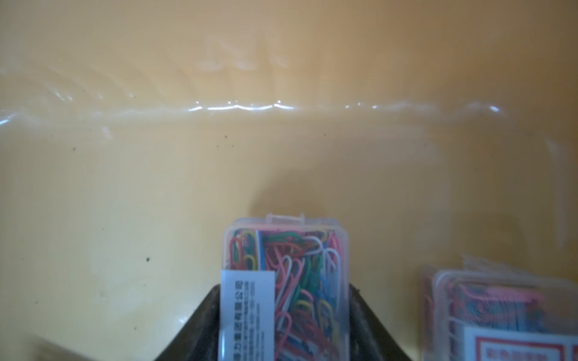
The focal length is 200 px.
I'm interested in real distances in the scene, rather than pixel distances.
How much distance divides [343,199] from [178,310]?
0.339 ft

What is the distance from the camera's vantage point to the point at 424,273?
9.6 cm

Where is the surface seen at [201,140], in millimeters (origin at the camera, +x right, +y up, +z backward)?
(-44, 20, -109)

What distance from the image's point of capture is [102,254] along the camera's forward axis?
11.6 cm

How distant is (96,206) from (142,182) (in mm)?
32

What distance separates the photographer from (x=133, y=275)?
11.3cm

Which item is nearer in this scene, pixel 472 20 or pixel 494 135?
pixel 472 20

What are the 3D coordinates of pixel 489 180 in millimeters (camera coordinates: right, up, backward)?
(95, 0, -92)

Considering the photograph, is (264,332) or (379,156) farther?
(379,156)

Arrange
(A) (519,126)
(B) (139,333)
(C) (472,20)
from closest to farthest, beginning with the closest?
1. (C) (472,20)
2. (A) (519,126)
3. (B) (139,333)

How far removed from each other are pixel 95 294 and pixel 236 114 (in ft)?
0.410

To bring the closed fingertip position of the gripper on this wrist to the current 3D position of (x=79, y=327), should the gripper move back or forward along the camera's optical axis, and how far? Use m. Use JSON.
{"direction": "forward", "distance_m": 0.021}

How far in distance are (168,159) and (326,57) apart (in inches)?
3.65

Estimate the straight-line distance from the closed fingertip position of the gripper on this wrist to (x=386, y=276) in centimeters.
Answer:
5.0

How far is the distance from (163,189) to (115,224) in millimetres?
35

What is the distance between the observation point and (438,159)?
95 millimetres

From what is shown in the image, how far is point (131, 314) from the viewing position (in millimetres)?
112

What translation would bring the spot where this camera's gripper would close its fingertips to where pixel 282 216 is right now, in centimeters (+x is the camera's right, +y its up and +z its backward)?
(-0.1, 3.4, -0.6)

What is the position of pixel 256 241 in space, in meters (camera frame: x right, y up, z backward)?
(-0.009, -0.020, -0.072)

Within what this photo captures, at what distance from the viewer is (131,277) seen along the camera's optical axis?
113 millimetres

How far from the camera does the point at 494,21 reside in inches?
2.43

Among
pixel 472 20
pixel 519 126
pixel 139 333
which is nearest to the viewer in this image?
pixel 472 20

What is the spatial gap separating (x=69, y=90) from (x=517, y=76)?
0.213m

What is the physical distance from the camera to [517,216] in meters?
0.091

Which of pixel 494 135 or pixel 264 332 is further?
pixel 494 135

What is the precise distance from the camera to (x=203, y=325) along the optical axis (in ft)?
0.209

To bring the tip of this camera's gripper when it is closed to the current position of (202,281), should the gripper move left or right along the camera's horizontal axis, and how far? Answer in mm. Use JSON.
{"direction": "left", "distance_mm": 44}
